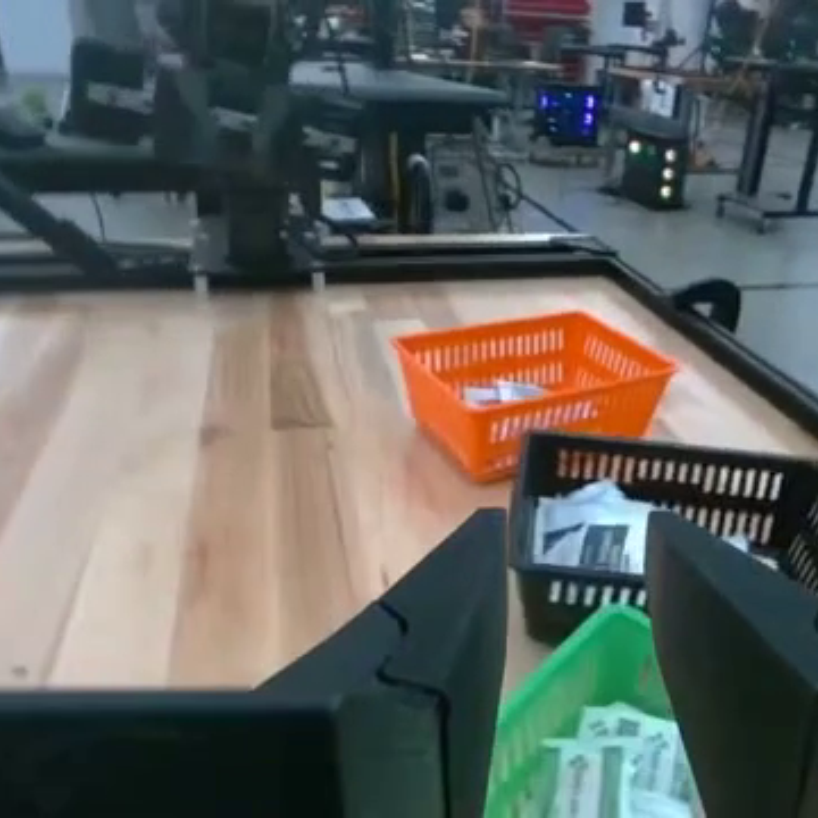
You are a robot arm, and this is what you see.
How far would the fingers have to move in a straight line to touch the white packet seen at (x=589, y=764)?
[A] 16.4 inches
[B] 3.7 inches
[C] 10.0 inches
[D] 6.1 inches
[D]
